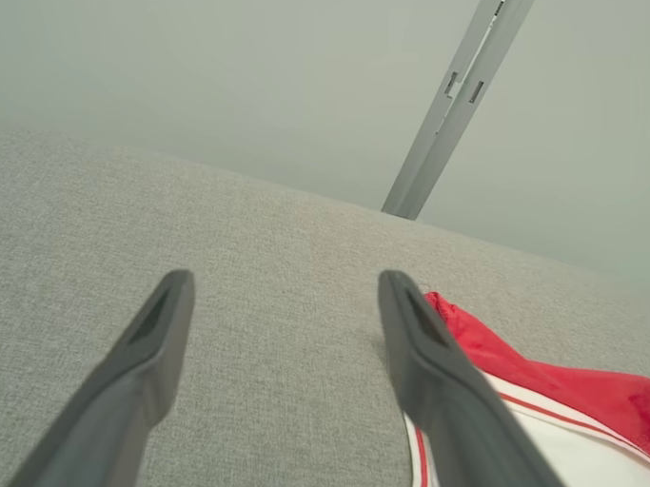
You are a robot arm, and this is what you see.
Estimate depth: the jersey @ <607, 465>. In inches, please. 11.3 in
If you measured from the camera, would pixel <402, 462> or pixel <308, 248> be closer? pixel <402, 462>
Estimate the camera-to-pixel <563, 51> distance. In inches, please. 30.2 in
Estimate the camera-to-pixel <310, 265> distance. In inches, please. 14.7 in
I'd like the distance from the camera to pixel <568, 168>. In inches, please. 34.3 in
